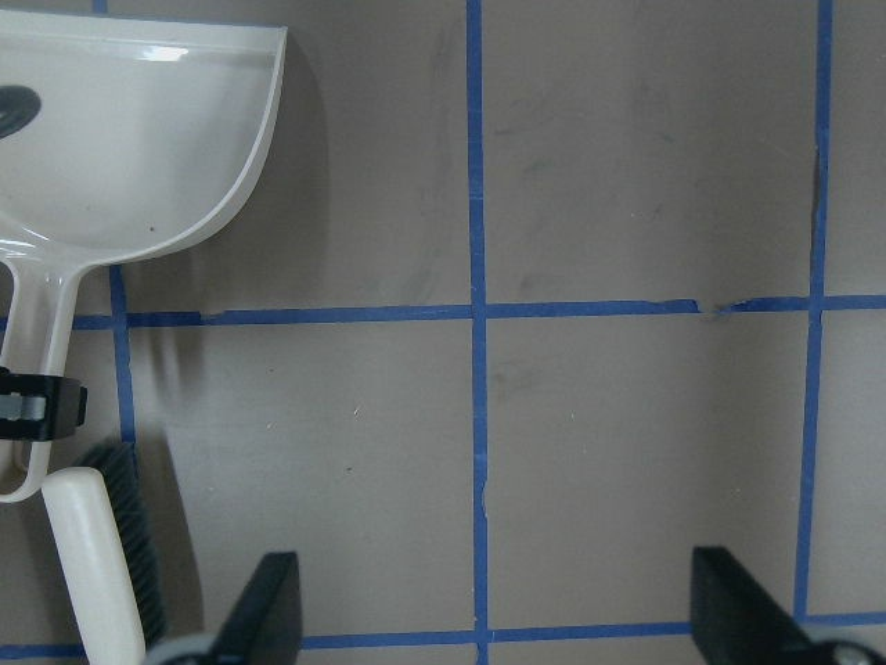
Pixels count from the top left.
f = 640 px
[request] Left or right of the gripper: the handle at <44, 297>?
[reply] left
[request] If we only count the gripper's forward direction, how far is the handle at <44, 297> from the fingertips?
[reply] 219 mm
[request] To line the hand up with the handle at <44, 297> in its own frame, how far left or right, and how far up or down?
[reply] left 247 mm, then up 59 mm
